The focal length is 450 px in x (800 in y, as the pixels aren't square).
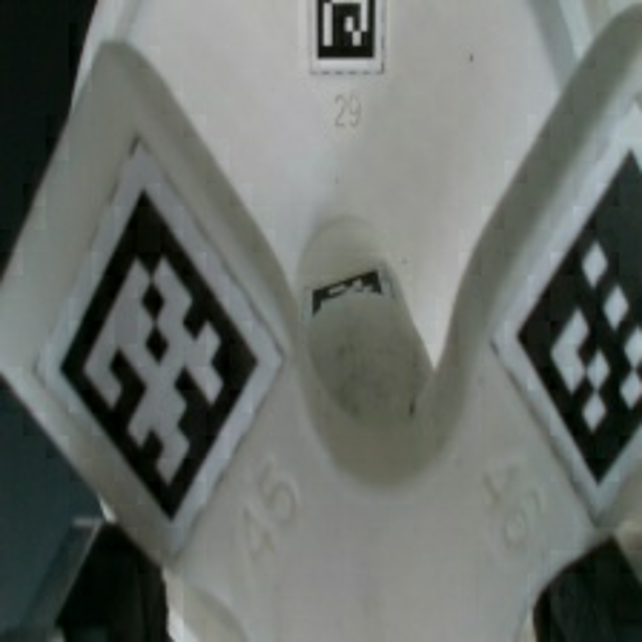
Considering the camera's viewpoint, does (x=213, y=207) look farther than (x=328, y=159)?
No

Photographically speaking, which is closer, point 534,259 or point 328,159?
point 534,259

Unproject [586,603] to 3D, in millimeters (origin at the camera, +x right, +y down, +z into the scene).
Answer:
(38, 24, 66)

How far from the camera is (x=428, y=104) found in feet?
0.533

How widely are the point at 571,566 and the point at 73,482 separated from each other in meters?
0.191

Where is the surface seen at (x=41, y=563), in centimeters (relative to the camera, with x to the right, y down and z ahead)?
(-12.5, 6.1, 19.9)

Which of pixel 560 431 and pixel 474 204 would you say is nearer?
pixel 560 431

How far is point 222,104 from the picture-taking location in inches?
6.40

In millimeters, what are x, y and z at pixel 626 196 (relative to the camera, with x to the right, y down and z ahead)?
(40, -9, 61)

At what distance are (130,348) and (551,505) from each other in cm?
6.3

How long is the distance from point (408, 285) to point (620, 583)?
0.111 metres

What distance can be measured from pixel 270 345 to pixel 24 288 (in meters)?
0.033

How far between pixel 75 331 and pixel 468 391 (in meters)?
0.055

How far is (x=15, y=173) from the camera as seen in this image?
0.559ft

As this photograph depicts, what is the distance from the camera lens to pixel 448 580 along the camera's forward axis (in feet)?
0.231

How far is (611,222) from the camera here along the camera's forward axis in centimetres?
6.1

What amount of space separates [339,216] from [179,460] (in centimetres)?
11.2

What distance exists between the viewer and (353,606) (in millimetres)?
71

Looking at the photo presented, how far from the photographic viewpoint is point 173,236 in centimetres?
6.0

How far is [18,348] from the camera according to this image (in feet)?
0.205

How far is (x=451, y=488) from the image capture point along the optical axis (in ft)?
0.222
